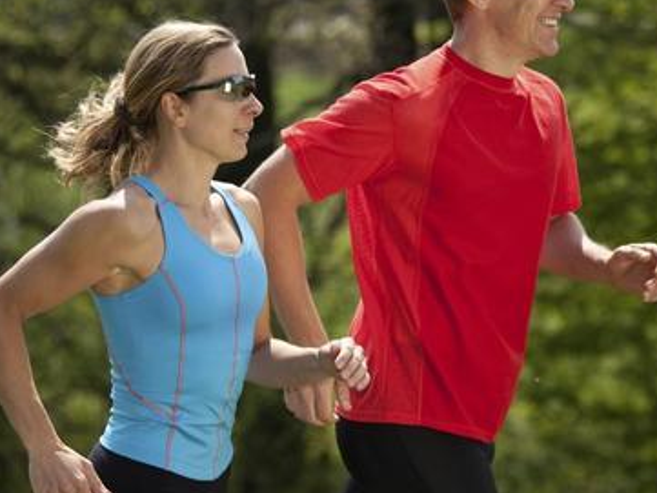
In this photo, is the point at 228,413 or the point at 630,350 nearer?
the point at 228,413

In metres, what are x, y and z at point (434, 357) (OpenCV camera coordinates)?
(0.23, 0.25, 8.39)

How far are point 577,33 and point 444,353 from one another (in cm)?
1329

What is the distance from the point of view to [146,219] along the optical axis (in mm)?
7554

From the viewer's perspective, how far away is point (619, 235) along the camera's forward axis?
68.9 ft

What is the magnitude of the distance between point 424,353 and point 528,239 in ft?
1.25

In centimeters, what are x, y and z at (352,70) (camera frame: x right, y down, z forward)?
(14, -104, 2245)

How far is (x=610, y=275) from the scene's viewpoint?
355 inches

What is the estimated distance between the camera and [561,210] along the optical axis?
30.5 ft

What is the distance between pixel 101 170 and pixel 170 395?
780 mm

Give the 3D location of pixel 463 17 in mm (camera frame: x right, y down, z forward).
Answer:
(312, -531, 8805)

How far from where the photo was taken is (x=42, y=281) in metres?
7.45

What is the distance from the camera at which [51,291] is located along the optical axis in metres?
7.45

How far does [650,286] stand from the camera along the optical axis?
346 inches

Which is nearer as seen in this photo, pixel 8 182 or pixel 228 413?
pixel 228 413

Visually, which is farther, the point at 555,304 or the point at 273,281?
the point at 555,304

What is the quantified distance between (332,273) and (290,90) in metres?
2.89

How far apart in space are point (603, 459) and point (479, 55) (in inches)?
567

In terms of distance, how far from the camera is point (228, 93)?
311 inches

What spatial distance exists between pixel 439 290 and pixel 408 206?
0.67 feet

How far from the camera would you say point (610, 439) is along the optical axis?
75.5 feet
